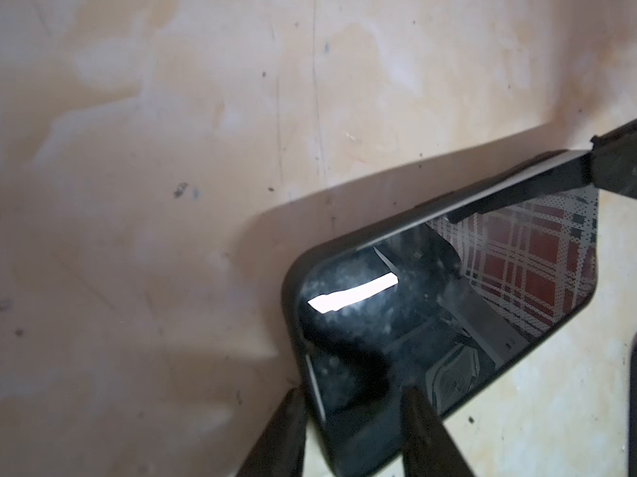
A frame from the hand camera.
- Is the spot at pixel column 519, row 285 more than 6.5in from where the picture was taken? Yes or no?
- no
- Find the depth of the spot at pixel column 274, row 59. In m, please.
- 0.090m
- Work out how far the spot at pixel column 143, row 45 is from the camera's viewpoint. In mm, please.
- 79mm
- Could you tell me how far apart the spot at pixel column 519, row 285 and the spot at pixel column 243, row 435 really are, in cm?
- 11.1cm
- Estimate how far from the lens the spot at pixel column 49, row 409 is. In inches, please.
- 3.2in
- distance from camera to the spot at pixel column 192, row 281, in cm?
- 8.8cm
